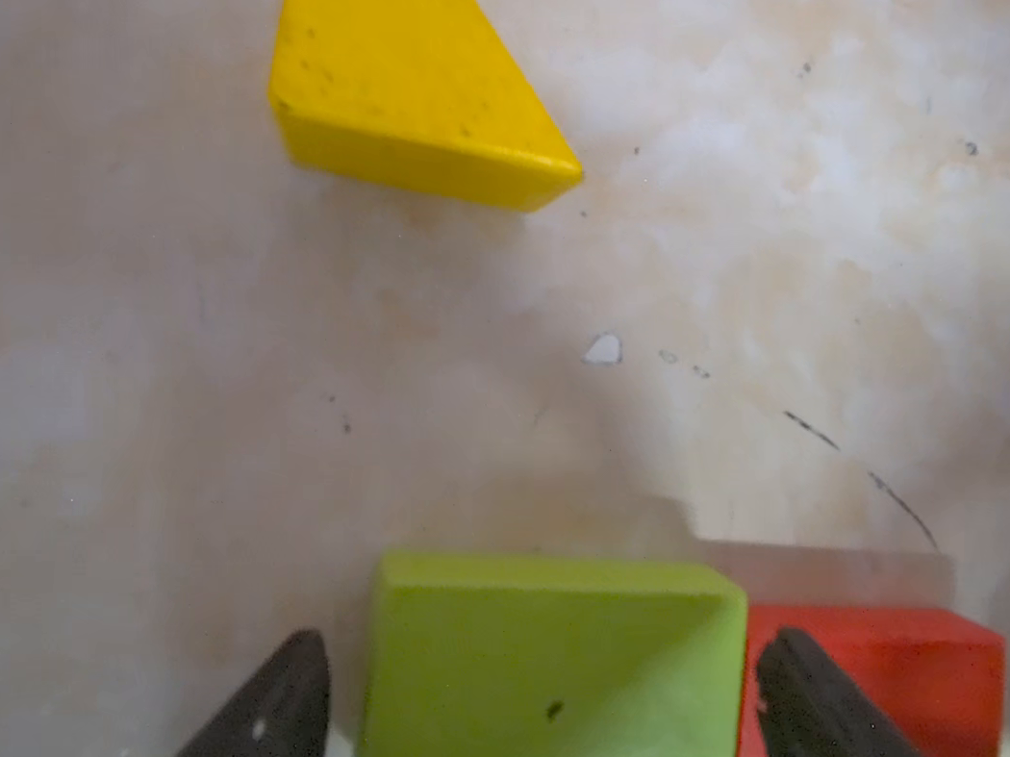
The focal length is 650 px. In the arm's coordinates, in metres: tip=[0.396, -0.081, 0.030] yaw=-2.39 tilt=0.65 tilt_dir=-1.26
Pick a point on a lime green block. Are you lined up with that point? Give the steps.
Lime green block: pixel (548, 679)
Where the gripper would land, going straight down: (539, 664)
Error right in the image ≈ 0.002 m
Error up in the image ≈ -0.003 m
Image right, in the arm's axes = (cos(yaw), sin(yaw)) = (cos(-2.39), sin(-2.39)) = (-0.731, -0.683)
Image up, in the arm's axes = (-sin(yaw), cos(yaw)) = (0.683, -0.731)
Move = error right × image right + error up × image up = 0.002 × (-0.731, -0.683) + (-0.003) × (0.683, -0.731) = (-0.004, 0.001) m
New position = tip + move = (0.396, -0.081) + (-0.004, 0.001) = (0.392, -0.080) m
Length of the move = √((-0.004)² + 0.001²) = 0.004 m
Lined up (within 0.02 m)? 0.004 < 0.02, so yes
